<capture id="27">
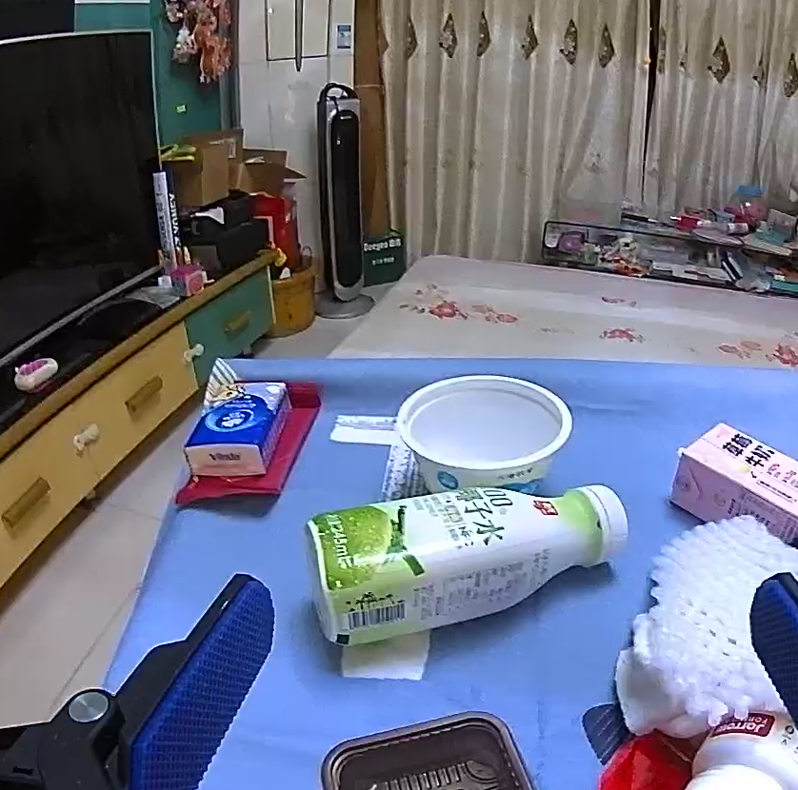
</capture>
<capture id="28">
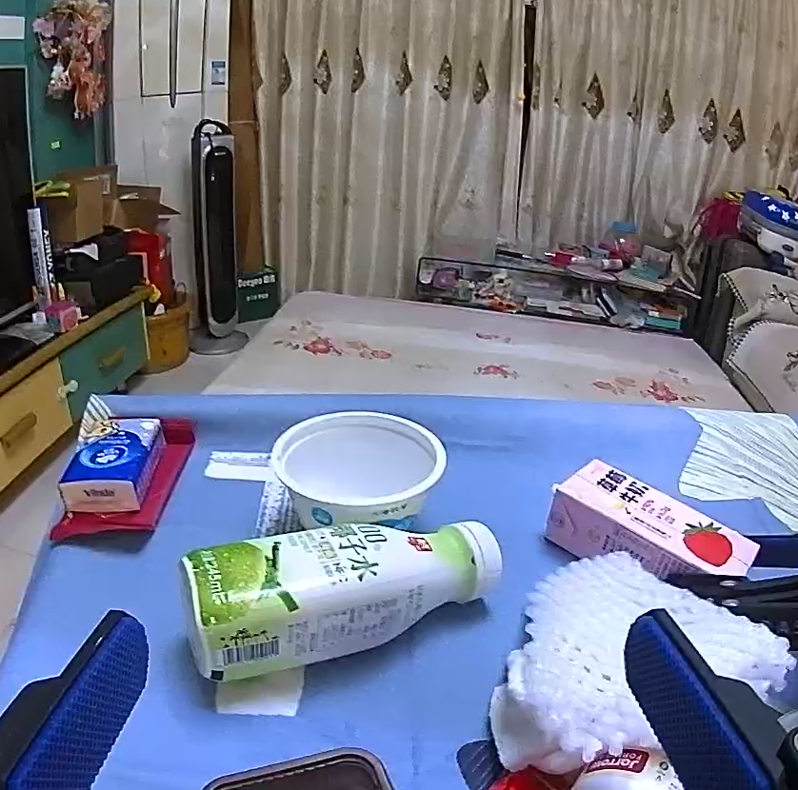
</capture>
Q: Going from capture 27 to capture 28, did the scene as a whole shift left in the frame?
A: Yes
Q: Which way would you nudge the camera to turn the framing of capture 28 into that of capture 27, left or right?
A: Left
